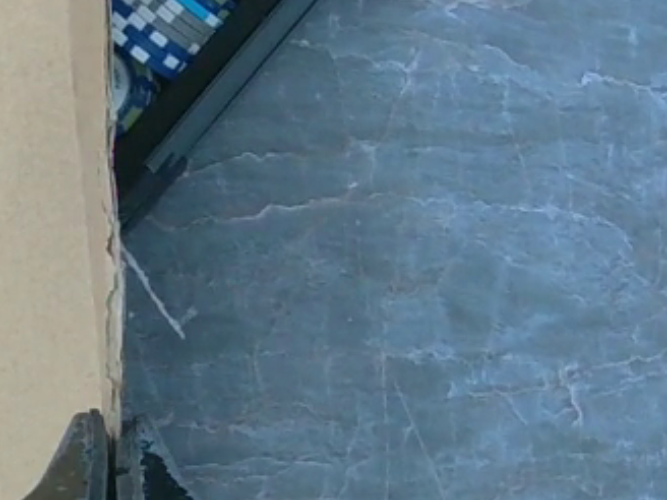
Prompt: Is the point at x=143, y=90 further away from the camera than the point at x=460, y=389?
Response: no

Prompt: how far between the table at pixel x=590, y=248 and the point at x=143, y=90
Response: Just about 183 millimetres.

Prompt: Which one is deeper in the image, the point at x=470, y=397 or the point at x=139, y=53?
Response: The point at x=470, y=397 is further away.

Prompt: Distance of the table at pixel x=590, y=248 from the lens?
Response: I'd say 364 millimetres.

